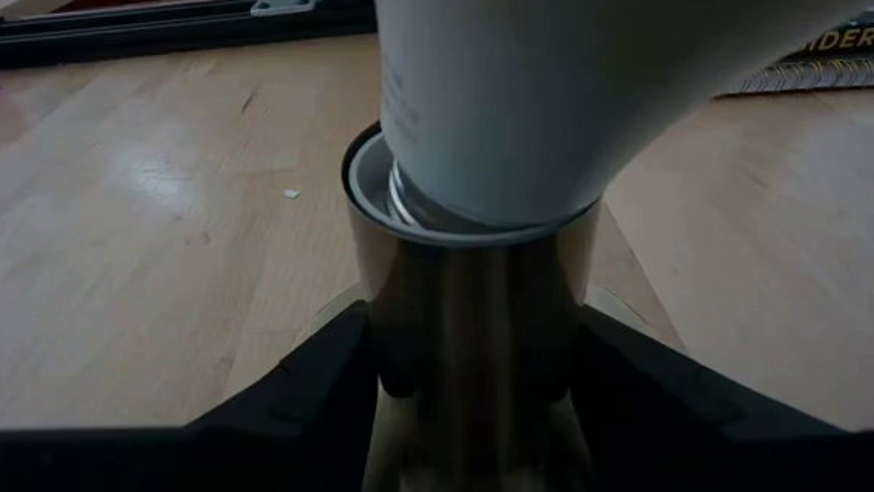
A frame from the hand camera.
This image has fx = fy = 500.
left/right distance from the fingertips to the brass socket stem at (468,339)

Left by 0.3 cm.

Estimate the camera's range to the brass socket stem at (468,339).

About 7.5 cm.

